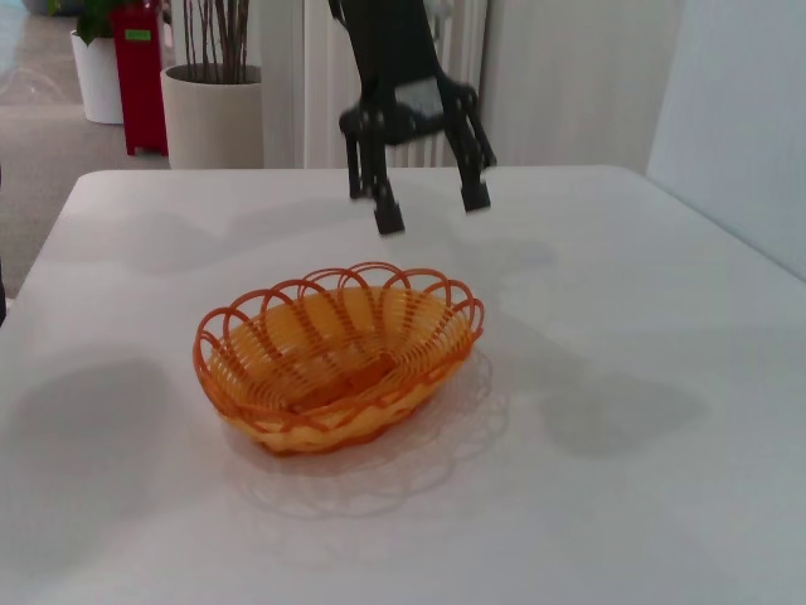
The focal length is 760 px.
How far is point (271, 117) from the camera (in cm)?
207.5
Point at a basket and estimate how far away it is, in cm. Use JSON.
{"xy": [309, 366], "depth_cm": 43.8}
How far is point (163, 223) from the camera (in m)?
0.655
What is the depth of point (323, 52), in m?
1.727
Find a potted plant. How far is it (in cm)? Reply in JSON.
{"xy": [210, 93], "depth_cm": 236.1}
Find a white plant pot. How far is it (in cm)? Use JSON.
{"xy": [96, 59], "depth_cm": 336.0}
